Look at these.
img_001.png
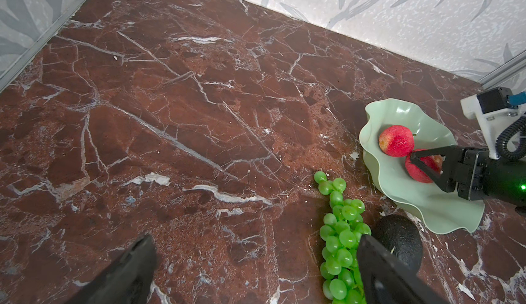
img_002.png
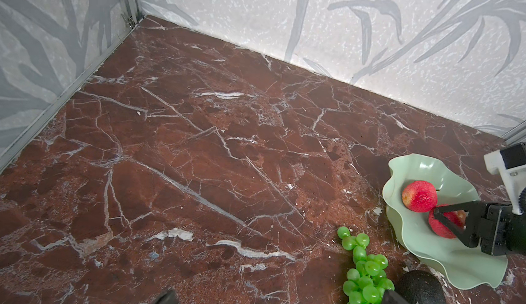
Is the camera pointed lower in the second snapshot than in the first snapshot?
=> no
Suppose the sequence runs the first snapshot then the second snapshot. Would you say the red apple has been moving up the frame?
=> no
